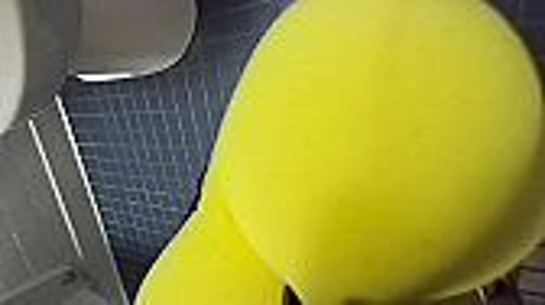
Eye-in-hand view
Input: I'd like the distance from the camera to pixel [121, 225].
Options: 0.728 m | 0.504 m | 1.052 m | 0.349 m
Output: 1.052 m
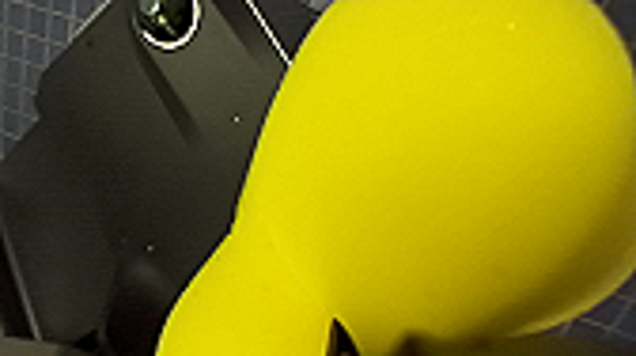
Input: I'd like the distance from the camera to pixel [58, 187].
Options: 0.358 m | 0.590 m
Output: 0.358 m
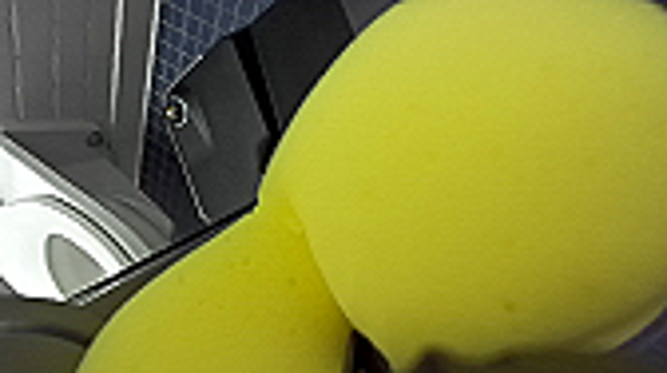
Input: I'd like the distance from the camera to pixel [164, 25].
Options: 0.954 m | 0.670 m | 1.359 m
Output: 0.954 m
